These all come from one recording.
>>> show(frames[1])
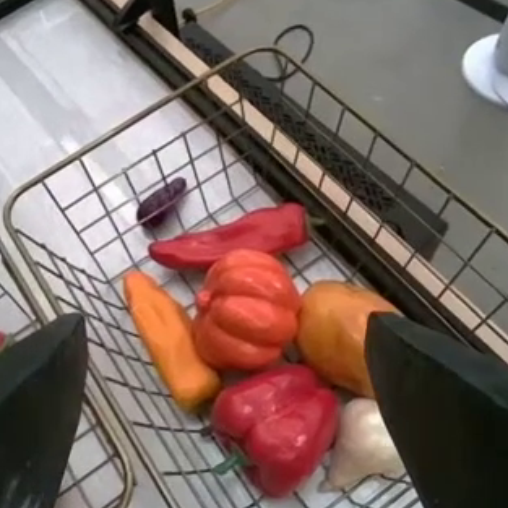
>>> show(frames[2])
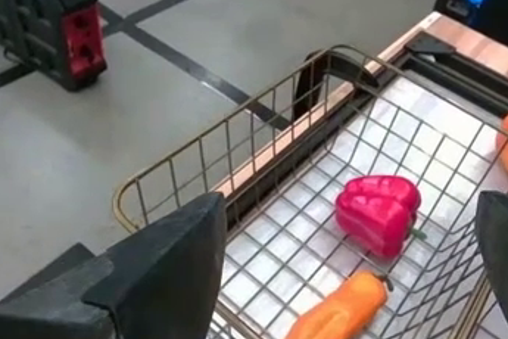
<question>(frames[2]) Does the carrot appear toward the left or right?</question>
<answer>right</answer>
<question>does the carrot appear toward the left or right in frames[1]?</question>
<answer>left</answer>
